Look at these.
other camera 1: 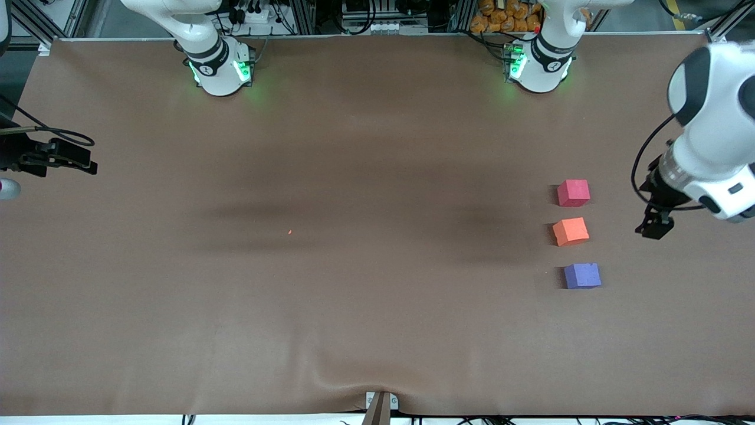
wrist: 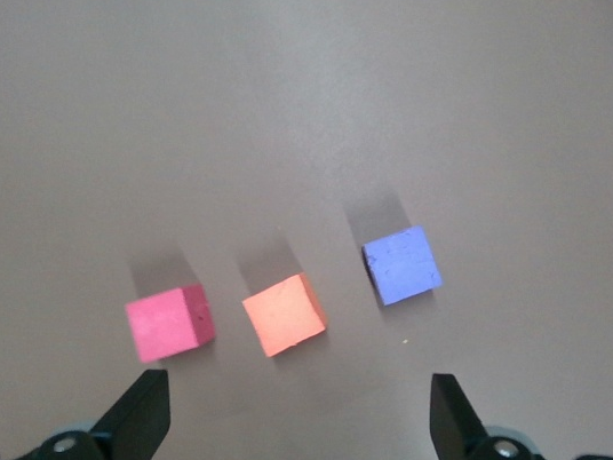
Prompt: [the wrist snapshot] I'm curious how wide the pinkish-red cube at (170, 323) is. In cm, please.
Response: 8

